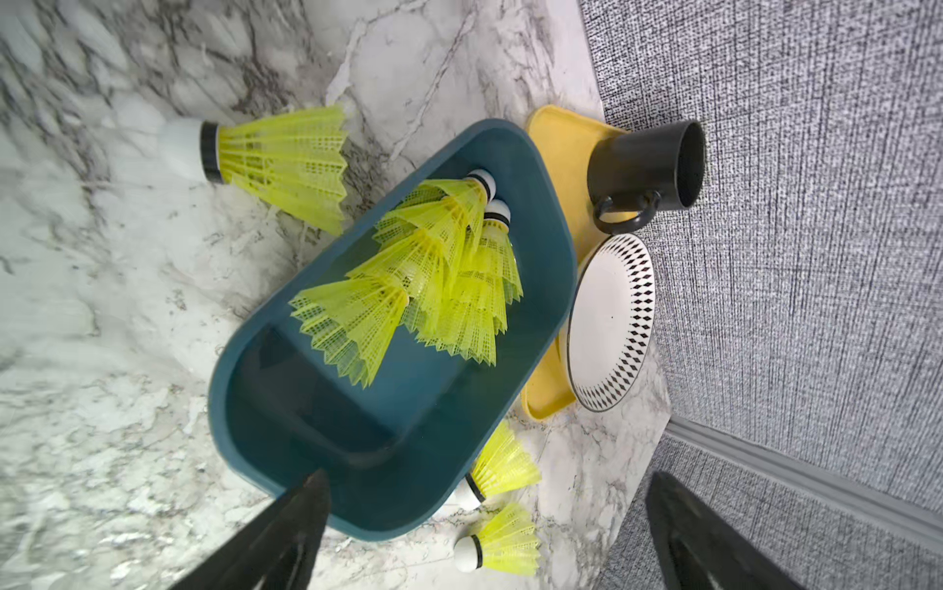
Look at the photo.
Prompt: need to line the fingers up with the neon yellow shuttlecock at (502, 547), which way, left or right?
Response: Right.

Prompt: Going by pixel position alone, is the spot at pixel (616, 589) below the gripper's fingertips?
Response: Yes.

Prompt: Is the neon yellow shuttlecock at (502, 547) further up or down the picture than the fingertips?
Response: The neon yellow shuttlecock at (502, 547) is further down in the picture.

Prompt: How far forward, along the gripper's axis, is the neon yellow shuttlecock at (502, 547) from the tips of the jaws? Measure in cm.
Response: It's 12.3 cm.

